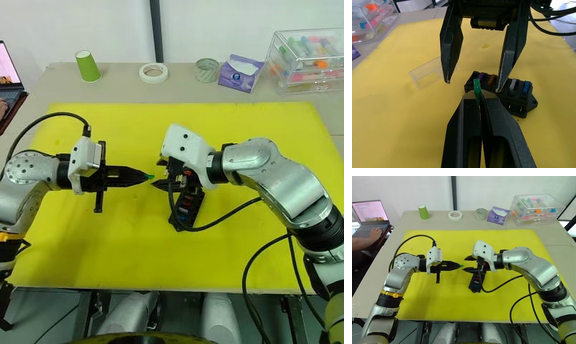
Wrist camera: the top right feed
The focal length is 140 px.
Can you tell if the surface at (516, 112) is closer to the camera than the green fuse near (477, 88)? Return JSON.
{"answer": false}
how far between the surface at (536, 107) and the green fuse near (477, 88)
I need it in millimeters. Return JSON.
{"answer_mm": 141}
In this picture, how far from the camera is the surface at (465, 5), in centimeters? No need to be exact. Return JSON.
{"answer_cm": 13}
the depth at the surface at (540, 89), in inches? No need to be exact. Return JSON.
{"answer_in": 8}
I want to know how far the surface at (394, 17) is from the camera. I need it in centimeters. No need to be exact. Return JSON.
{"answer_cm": 61}
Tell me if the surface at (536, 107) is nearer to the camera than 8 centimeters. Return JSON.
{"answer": false}
